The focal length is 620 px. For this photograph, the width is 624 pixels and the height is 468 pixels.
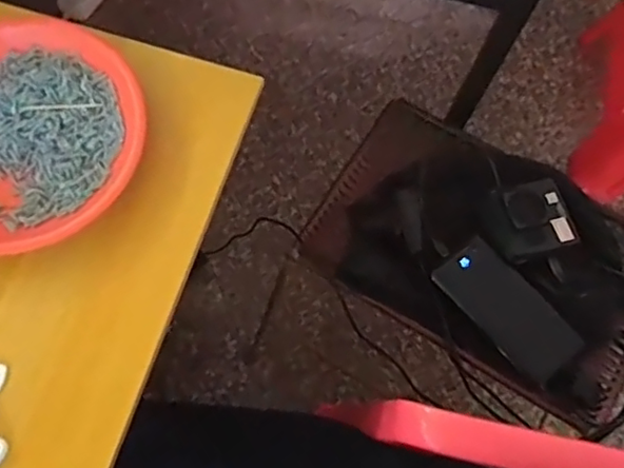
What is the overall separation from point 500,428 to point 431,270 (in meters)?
0.22

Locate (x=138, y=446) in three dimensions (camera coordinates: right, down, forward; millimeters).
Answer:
(-160, 195, 556)

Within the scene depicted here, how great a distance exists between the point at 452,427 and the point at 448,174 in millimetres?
284

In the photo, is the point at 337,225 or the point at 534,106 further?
the point at 534,106

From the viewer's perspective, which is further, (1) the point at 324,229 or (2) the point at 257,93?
(1) the point at 324,229

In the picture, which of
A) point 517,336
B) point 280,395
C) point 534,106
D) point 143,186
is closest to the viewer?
point 143,186

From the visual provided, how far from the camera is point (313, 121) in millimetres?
1087

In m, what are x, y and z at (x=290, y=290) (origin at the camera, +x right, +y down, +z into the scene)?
(-0.036, 0.090, 0.985)

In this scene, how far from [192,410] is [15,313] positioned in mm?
210

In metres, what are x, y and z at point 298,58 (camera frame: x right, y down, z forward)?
(-0.026, -0.320, 1.130)

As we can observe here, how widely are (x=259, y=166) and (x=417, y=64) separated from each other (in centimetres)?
34.8

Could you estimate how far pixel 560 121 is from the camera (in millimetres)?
1104

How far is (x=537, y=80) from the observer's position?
1121 mm

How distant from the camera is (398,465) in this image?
55.0 cm

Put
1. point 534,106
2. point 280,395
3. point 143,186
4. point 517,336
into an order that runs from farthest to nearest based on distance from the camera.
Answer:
point 534,106, point 280,395, point 517,336, point 143,186

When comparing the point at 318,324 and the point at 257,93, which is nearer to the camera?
the point at 257,93

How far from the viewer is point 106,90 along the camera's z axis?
1.578 ft

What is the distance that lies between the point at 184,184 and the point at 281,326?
525 mm

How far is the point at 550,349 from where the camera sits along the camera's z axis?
0.63m

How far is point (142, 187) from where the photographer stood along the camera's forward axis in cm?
47.1

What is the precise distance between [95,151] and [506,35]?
44.9 cm

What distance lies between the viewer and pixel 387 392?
93.6cm

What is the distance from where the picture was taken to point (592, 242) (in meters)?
0.67
